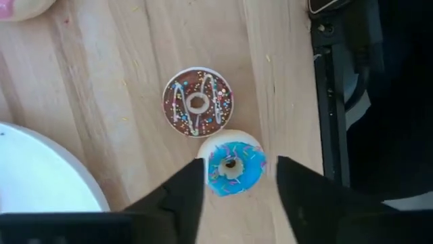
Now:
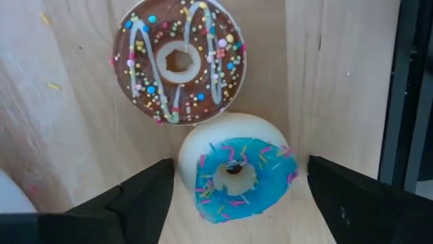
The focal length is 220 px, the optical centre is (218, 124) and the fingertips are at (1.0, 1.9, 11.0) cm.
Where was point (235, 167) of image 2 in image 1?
[231, 163]
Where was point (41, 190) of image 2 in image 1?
[109, 186]
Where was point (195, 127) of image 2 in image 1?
[207, 138]
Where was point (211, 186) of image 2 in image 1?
[217, 172]
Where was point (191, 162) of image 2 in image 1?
[205, 157]
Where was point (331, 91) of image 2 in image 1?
[284, 115]
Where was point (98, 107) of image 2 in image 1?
[149, 130]
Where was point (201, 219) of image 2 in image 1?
[212, 195]
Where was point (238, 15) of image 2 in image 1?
[228, 77]
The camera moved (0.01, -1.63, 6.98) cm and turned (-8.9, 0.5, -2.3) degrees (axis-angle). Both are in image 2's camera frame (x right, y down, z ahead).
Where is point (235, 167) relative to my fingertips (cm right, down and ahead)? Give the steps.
Match in image 1: (231, 163)
Lens distortion: small
With the camera's turn undone = (231, 163) rotated by (8.9, -0.5, 2.3) degrees = (228, 129)
Shift in y = 129 - 167 = -38 px
Pixels from centre = 129 - 124 = 5 px
Depth = (focal length * move down - pixels from centre * move ahead) / shift = (220 * (-1.63) - 5 * 6.98) / (-38) = (-358.6 - 34.9) / (-38) = -393.5 / (-38) = 10.4 cm
Right of the camera = (x - centre x) * depth / focal length = (235 - 218) * 10.4 / 220 = 0.8 cm
Down from the camera = (y - centre y) * depth / focal length = (167 - 124) * 10.4 / 220 = 2.0 cm
From the fingertips = (right, down, depth) - fingertips = (0.8, 2.0, 10.4) - (1.0, 1.9, 11.0) = (-0.2, 0.1, -0.6) cm
Between the fingers? yes
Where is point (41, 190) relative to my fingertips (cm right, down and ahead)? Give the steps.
Match in image 1: (109, 186)
Lens distortion: small
With the camera's turn undone = (109, 186) rotated by (8.9, -0.5, 2.3) degrees = (108, 146)
Shift in x = 108 - 41 = 67 px
Pixels from centre = 108 - 218 = -110 px
Depth = (focal length * move right - pixels from centre * move ahead) / shift = (220 * 0.01 - (-110) * 6.98) / 67 = (2.2 - (-767.8)) / 67 = 770 / 67 = 11.5 cm
Right of the camera: about -9.4 cm
Down from the camera: about 3.5 cm
From the fingertips = (right, down, depth) - fingertips = (-9.4, 3.5, 11.5) - (1.0, 1.9, 11.0) = (-10.4, 1.6, 0.5) cm
Between the fingers? no
